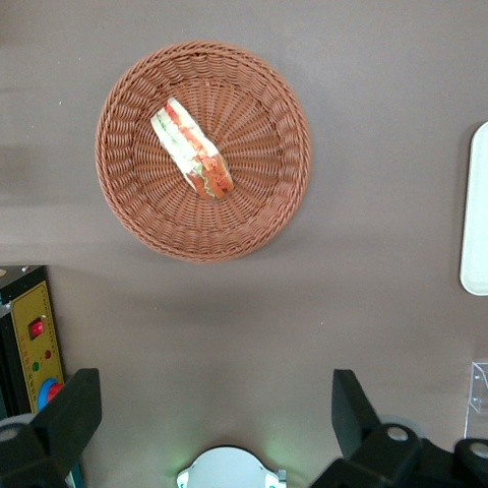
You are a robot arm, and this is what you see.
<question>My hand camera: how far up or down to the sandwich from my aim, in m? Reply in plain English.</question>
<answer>Looks like 0.119 m up.</answer>
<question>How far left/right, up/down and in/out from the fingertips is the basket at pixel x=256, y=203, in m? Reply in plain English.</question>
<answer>The basket is 0.026 m right, 0.048 m up and 0.437 m forward.</answer>
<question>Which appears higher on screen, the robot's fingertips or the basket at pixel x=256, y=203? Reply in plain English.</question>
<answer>In the image, the basket at pixel x=256, y=203 appears higher than the robot's fingertips.</answer>
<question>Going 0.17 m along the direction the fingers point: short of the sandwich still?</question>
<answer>Yes</answer>
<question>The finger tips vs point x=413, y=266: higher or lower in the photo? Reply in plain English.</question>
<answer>In the photo, the finger tips appear lower than point x=413, y=266.</answer>
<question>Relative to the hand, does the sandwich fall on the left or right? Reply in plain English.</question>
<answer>Pretty sure it's left.</answer>
